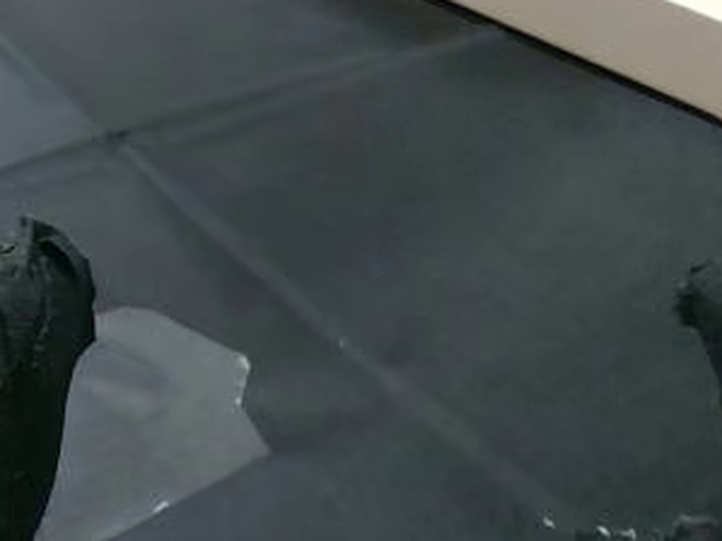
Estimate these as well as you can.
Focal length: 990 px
Q: How far into the scene is pixel (708, 100), counting from the camera in inches? Roughly is fine. Digits only.
A: 12
Q: checking depth order, pixel (286, 25) or pixel (310, 448) nearer the camera?
A: pixel (310, 448)
Q: What's the range from the camera to pixel (109, 510) in inches? Roughly is fine. Digits only.
A: 7
